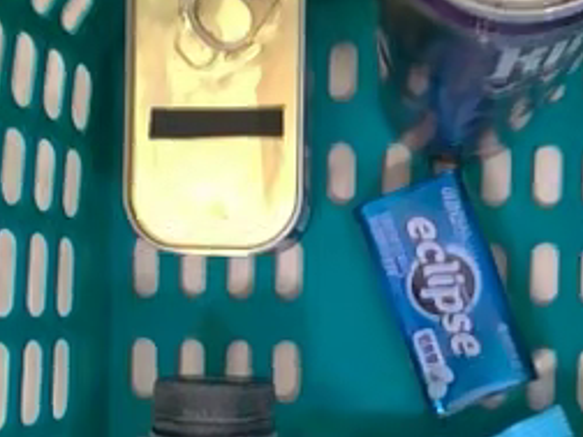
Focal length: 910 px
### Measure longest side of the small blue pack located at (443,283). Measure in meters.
0.075 meters

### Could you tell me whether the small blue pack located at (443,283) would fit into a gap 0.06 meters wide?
yes

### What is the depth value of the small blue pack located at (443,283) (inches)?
11.8 inches

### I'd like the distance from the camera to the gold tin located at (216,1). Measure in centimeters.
27.9 centimeters

